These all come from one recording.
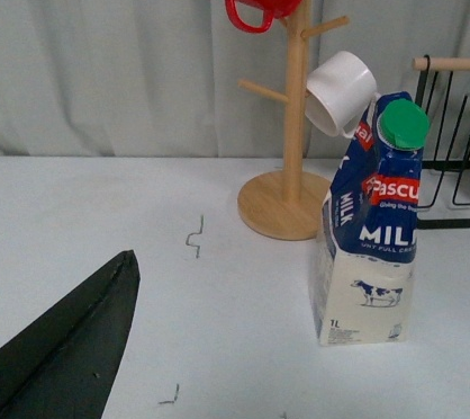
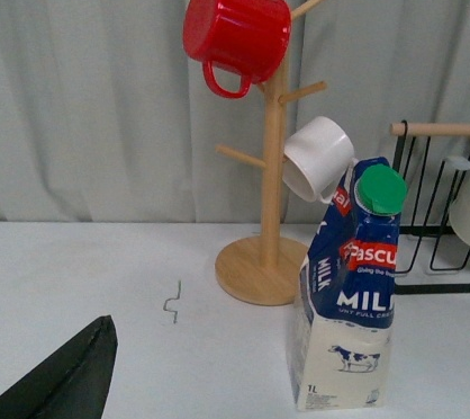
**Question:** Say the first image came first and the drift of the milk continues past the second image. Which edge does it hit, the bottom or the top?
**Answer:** the bottom

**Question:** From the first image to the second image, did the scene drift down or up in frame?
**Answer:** down

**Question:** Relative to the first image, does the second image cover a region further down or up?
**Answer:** up

